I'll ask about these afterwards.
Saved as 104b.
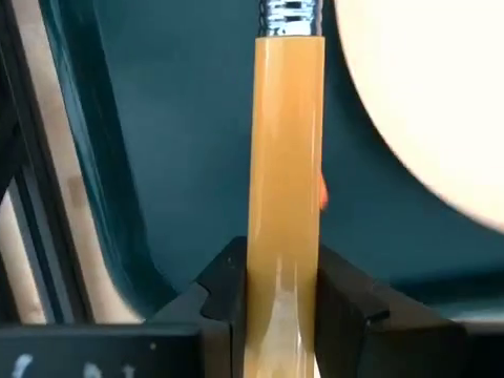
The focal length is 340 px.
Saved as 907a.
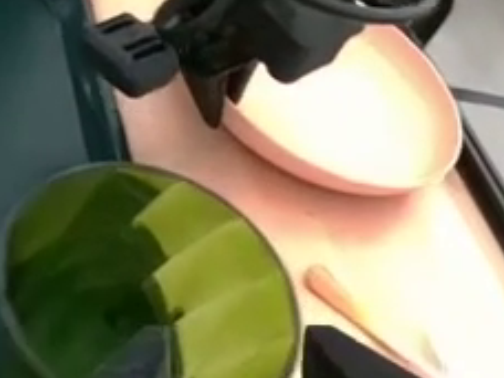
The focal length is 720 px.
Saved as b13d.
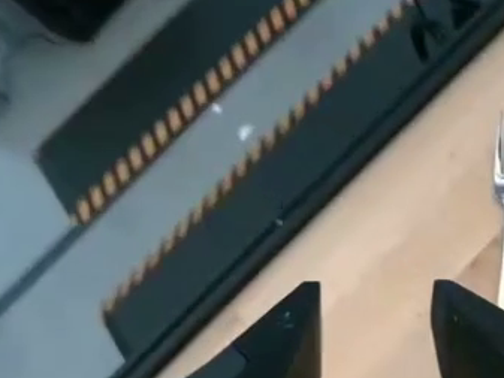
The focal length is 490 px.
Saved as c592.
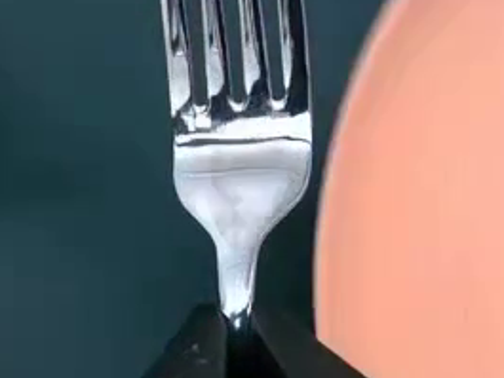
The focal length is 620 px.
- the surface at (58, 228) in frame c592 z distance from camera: 20.1 centimetres
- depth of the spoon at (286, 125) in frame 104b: 8.2 centimetres
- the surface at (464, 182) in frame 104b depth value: 20.4 centimetres
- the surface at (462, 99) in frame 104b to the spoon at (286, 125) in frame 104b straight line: 15.7 centimetres
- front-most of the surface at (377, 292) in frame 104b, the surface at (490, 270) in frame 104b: The surface at (377, 292) in frame 104b
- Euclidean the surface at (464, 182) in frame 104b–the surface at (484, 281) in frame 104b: 7.5 centimetres
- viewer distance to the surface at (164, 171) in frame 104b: 22.3 centimetres
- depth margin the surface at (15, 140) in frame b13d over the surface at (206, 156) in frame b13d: 60.6 centimetres
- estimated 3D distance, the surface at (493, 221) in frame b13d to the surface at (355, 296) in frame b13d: 11.0 centimetres
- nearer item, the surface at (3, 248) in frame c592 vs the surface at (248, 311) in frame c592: The surface at (248, 311) in frame c592
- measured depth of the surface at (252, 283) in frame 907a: 21.7 centimetres
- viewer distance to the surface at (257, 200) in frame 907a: 46.4 centimetres
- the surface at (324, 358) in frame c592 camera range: 8.0 centimetres
